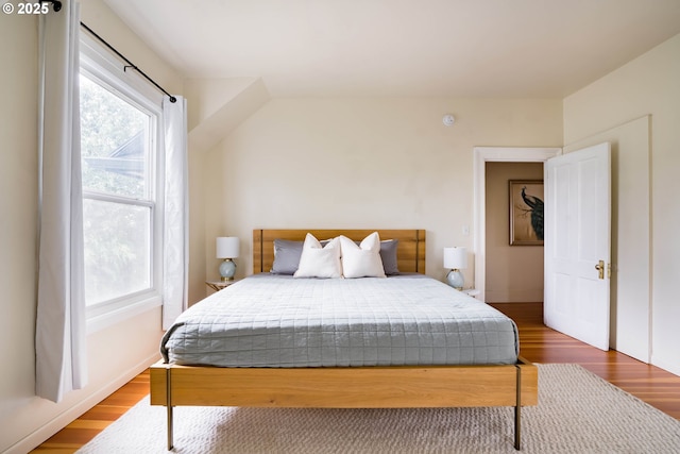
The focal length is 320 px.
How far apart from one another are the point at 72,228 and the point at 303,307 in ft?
4.30

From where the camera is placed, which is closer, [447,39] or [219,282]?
[447,39]

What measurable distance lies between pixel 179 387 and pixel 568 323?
12.1 feet

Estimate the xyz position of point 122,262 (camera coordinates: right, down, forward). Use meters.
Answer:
(-1.66, 0.27, 2.46)

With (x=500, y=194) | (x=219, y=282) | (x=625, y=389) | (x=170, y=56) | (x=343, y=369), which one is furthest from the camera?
(x=500, y=194)

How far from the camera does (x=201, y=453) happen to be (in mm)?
1608

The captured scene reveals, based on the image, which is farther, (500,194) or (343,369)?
(500,194)

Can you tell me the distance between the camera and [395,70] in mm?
3068

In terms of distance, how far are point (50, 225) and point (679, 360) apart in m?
4.26

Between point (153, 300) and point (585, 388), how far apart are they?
3.36 metres

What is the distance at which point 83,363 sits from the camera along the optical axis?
1.77 m

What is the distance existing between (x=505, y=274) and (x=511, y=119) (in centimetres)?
235

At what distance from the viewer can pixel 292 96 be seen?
12.0 ft

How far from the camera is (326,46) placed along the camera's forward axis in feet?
8.68

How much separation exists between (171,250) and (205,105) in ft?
4.98

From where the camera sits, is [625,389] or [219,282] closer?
[625,389]

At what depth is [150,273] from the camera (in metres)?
2.82

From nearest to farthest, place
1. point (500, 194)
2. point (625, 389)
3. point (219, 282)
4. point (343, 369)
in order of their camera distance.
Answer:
point (343, 369) < point (625, 389) < point (219, 282) < point (500, 194)

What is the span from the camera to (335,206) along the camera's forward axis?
12.2 feet

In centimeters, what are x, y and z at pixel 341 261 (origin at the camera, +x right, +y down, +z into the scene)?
(2, 34, 320)

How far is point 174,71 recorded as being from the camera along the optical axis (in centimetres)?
314

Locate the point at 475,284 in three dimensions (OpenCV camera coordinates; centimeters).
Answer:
(157, 67, 375)

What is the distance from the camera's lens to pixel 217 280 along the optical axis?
12.2 feet
